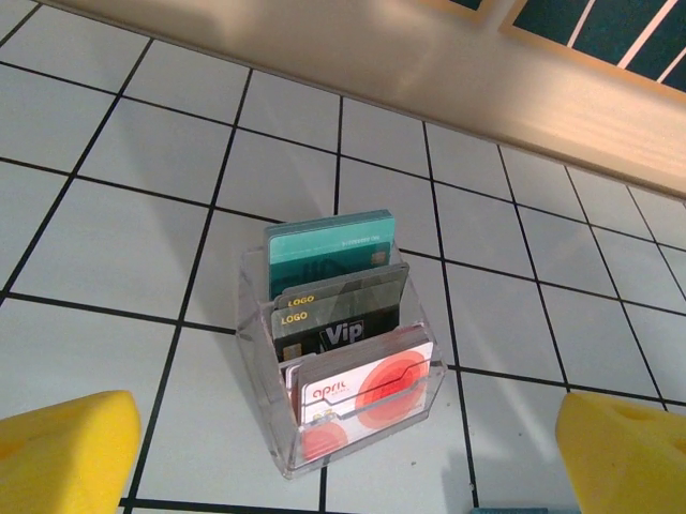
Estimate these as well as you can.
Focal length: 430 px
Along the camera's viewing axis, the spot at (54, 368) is 0.232 meters out.
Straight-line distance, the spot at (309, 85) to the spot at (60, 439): 0.456 meters.
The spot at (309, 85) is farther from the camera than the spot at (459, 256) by 0.085 meters.
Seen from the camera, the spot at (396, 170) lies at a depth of 0.423 meters.
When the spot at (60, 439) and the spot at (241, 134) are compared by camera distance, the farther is the spot at (241, 134).
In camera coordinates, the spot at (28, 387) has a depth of 0.223 meters.
